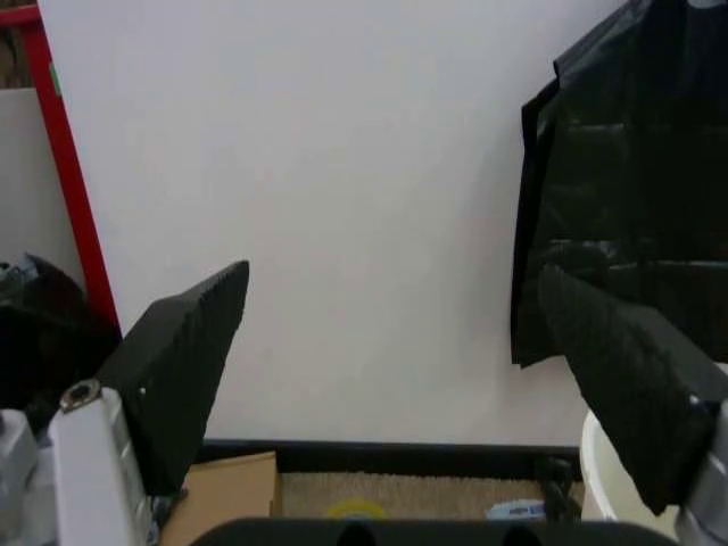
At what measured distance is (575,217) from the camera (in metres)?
0.435

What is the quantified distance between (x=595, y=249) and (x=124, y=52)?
590 millimetres

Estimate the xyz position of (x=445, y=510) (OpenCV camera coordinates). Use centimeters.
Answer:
(12.3, 26.2, 54.9)

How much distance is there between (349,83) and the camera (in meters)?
0.421

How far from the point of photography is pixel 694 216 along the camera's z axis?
17.18 inches

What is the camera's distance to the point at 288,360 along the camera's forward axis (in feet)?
1.743

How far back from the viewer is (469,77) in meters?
0.412

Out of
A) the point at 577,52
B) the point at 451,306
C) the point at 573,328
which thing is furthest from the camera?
the point at 451,306

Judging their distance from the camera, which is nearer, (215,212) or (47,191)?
(215,212)

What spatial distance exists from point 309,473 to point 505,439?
309 millimetres

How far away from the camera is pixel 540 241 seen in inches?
17.61

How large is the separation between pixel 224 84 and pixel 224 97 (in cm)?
1.0

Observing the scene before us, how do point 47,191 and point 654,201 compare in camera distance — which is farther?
point 47,191

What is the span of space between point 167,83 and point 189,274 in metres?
0.184

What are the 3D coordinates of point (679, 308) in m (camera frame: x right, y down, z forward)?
(0.408, 0.032, 0.472)

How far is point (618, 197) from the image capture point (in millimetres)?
427

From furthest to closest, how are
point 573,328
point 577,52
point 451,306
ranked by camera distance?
point 451,306
point 577,52
point 573,328

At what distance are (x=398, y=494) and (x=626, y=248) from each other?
40.2 centimetres

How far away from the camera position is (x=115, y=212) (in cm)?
48.3

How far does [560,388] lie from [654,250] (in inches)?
7.10

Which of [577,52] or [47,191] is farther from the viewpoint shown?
[47,191]

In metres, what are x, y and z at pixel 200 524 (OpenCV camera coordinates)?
(-0.226, 0.260, 0.509)

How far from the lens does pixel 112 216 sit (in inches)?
19.11
